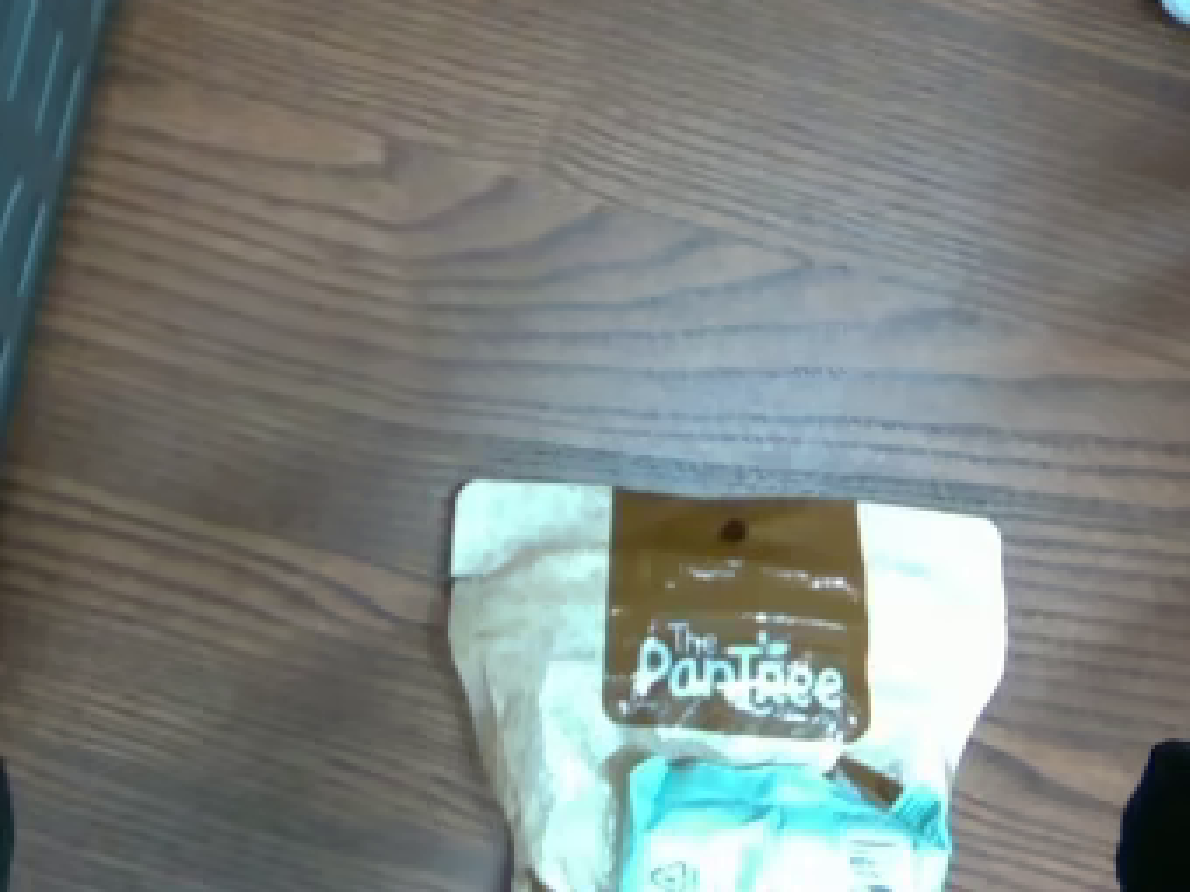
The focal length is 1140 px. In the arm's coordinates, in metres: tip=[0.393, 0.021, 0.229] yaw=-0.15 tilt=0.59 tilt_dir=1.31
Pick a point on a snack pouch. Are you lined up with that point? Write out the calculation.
Snack pouch: at (729, 655)
Going straight down, the gripper lands at: (479, 623)
Offset right in the picture ≈ 0.065 m
Offset up in the picture ≈ -0.006 m
Picture right, in the arm's axes = (cos(yaw), sin(yaw)) = (cos(-0.15), sin(-0.15)) = (0.989, -0.149)
Picture up, in the arm's axes = (-sin(yaw), cos(yaw)) = (0.149, 0.989)
Move = offset right * picture right + offset up * picture up = 0.065 * (0.989, -0.149) + (-0.006) * (0.149, 0.989) = (0.063, -0.016) m
New position = tip + move = (0.393, 0.021) + (0.063, -0.016) = (0.456, 0.005) m
Distance to move = sqrt(0.063^2 + (-0.016)^2) = 0.065 m
Lined up (within 0.02 m)? 0.065 >= 0.02, so no
